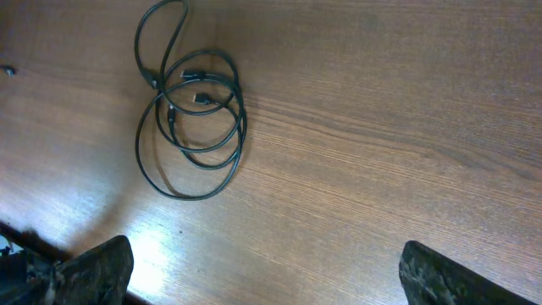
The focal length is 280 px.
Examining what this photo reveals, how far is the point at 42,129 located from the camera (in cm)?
55.7

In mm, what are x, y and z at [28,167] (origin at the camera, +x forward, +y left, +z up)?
(560, 494, -32)

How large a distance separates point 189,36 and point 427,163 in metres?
0.40

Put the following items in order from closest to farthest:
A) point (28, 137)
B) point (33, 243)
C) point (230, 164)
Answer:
1. point (230, 164)
2. point (33, 243)
3. point (28, 137)

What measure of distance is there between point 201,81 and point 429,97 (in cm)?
32.1

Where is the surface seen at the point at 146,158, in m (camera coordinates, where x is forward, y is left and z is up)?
(0.456, 0.203, -0.012)

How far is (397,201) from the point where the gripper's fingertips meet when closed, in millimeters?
272

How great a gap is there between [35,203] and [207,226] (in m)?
0.40

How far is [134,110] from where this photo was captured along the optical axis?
0.48 m

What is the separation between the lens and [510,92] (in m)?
0.29

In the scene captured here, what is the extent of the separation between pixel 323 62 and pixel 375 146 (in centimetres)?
13.1

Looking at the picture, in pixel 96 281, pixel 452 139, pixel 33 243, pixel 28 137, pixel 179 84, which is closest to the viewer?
pixel 96 281

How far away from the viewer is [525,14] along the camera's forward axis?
0.30 meters

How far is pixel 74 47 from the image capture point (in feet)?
1.81

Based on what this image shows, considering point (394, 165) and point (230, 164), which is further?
point (230, 164)

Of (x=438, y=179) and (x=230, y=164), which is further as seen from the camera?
(x=230, y=164)

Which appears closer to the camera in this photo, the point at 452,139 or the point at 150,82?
the point at 452,139

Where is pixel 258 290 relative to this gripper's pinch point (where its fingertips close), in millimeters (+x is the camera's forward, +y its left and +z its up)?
(271, 13, -150)

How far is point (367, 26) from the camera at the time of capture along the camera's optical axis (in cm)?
35.5

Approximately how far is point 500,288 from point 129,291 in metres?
0.51

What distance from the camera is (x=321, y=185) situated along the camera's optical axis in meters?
0.35

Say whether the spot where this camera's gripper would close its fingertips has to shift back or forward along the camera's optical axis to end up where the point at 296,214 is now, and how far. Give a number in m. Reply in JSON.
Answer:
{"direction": "forward", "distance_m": 0.264}

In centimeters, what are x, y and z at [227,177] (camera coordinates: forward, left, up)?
(39.6, 5.9, -3.7)

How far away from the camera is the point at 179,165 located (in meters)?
0.43

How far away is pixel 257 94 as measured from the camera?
15.69 inches

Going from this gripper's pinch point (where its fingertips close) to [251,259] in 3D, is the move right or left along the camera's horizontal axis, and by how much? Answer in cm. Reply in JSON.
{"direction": "left", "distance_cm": 2.4}

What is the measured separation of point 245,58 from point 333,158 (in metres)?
0.20
